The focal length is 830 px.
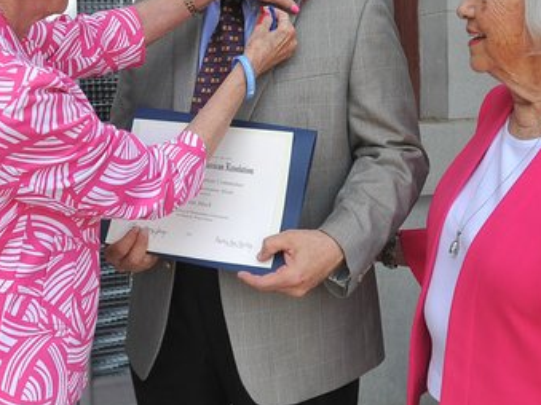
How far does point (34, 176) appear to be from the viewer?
130 cm

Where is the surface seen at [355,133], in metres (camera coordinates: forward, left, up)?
(1.81, -0.18, 0.15)

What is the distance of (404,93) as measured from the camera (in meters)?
1.84

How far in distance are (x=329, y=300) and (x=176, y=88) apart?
59 centimetres

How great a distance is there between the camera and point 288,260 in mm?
1623

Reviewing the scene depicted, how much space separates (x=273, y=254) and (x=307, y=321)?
29 cm

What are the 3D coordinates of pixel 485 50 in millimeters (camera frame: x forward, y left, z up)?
(1588, -400, 288)

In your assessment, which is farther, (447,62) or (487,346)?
(447,62)

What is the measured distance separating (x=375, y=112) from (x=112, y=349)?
2.19m

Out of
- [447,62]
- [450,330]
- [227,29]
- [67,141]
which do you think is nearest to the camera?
[67,141]

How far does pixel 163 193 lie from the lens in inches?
56.2

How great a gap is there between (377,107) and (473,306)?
0.48 m

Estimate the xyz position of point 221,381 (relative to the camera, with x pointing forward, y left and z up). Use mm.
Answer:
(1981, 120, -420)

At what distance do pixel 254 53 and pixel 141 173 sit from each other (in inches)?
15.5

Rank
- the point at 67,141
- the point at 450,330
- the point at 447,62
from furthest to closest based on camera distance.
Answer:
the point at 447,62
the point at 450,330
the point at 67,141

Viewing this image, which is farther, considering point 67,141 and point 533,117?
point 533,117

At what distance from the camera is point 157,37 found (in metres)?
1.83

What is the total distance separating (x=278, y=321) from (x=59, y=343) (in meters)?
0.52

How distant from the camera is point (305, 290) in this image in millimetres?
1656

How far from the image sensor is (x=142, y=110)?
5.79ft

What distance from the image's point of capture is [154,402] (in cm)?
202

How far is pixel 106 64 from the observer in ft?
5.93
